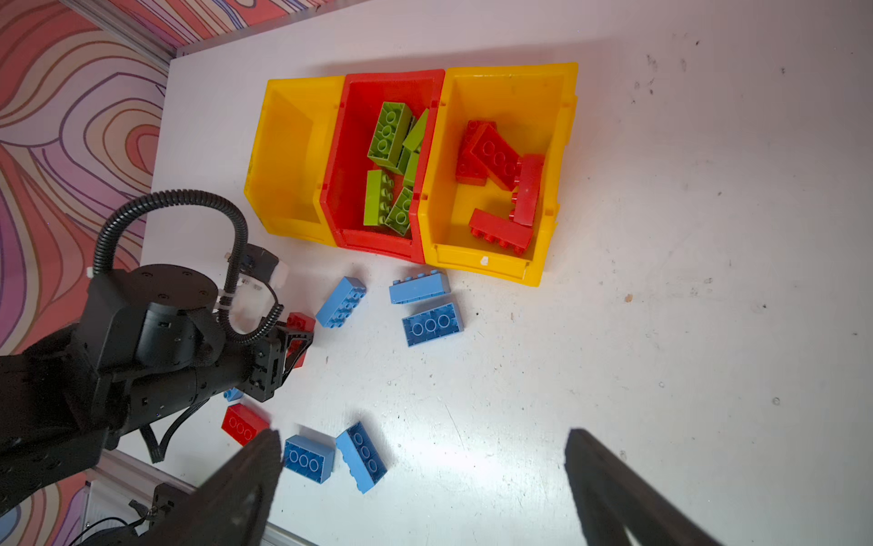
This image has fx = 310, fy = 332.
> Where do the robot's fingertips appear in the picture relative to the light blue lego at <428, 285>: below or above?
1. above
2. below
2
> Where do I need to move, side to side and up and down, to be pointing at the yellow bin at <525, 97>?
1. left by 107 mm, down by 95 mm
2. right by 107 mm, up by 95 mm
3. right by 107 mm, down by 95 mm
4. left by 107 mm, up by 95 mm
2
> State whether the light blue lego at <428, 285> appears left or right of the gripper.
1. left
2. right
2
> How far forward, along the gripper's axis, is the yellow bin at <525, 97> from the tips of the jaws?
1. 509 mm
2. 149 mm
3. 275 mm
3
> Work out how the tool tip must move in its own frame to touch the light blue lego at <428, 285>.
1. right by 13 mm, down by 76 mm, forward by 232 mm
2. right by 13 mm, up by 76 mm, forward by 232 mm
1
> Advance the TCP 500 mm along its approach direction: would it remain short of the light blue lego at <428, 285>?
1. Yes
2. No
2
